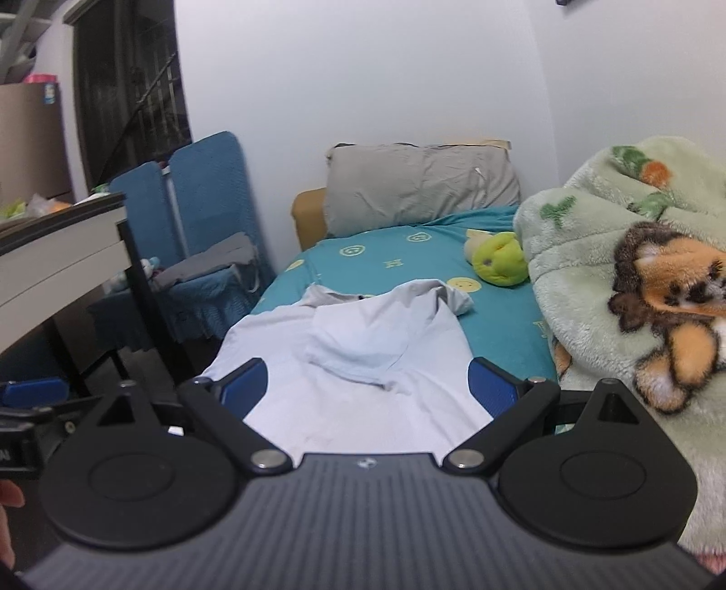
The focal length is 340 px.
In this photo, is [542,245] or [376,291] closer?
[542,245]

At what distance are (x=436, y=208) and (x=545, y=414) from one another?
1.03 metres

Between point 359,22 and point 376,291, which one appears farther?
point 359,22

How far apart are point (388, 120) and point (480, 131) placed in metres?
0.36

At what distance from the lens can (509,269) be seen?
60.3cm

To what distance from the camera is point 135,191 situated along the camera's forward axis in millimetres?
1273

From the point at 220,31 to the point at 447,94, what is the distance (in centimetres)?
102.5

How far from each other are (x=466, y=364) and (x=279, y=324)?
1.106 ft

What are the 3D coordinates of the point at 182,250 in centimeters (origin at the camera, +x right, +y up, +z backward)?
(-86.9, 14.6, -139.3)

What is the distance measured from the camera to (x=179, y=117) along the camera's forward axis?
126.9cm

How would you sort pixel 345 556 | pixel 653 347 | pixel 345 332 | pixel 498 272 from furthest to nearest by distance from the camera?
1. pixel 498 272
2. pixel 345 332
3. pixel 653 347
4. pixel 345 556

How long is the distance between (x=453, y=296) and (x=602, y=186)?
27.3 centimetres

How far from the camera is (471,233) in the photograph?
3.053 ft

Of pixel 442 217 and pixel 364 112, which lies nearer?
pixel 442 217

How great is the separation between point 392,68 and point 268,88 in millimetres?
500

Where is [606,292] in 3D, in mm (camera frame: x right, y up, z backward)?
(193, -8, -226)

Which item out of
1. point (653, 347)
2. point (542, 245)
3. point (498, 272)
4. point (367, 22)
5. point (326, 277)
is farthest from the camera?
point (367, 22)

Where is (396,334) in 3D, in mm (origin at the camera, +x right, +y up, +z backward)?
(38, -75, -480)

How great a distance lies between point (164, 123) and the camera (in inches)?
50.99

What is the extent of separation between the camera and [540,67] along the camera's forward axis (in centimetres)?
105.3

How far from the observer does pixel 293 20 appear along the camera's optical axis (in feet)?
3.44

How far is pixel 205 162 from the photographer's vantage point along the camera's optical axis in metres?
1.24

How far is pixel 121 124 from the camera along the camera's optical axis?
1.30 meters
